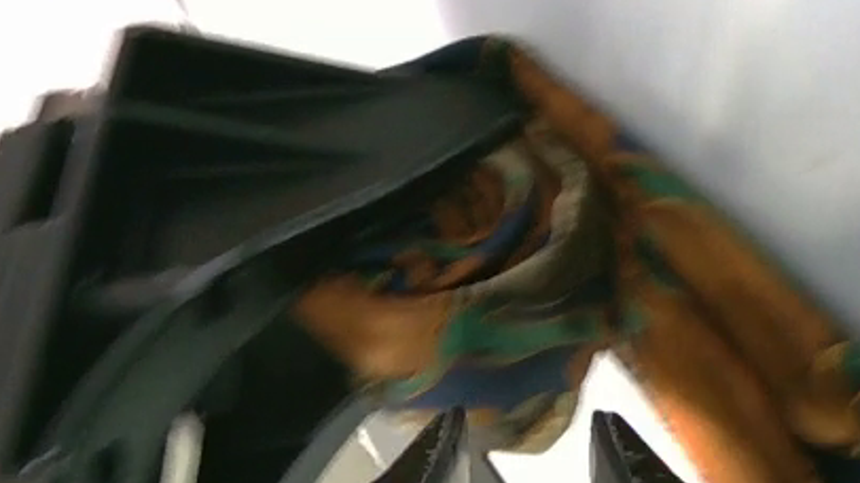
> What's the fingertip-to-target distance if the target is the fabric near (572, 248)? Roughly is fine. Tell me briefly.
That's about 31 mm.
